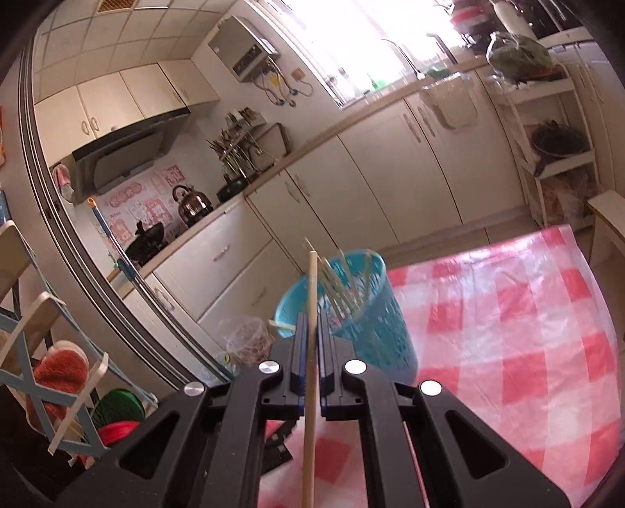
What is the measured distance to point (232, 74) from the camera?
1316 mm

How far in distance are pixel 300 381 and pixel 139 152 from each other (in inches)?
74.02

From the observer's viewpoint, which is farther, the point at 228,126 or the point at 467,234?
the point at 228,126

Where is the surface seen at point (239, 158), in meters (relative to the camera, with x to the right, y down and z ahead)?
(-0.605, -0.858, 1.795)

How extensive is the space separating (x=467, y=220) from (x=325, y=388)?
1.232 meters

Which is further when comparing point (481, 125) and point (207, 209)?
point (207, 209)

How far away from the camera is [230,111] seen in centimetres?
167.1

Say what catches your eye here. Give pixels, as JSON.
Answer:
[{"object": "shelf rack", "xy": [51, 352]}, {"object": "white trolley", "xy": [555, 129]}, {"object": "wooden chopstick", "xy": [311, 297]}]

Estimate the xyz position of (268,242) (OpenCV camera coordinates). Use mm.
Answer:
(-293, -128, 1576)

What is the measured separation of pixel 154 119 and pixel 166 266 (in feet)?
3.267

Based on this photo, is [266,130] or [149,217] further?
[266,130]

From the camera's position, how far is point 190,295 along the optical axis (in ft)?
3.570

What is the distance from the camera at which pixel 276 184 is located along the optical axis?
1.351 meters

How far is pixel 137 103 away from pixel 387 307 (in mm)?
1924

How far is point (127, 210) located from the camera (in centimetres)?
131.7

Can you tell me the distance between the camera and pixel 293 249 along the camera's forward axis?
163.0 centimetres

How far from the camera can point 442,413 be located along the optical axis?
53mm

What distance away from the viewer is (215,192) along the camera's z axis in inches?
76.09
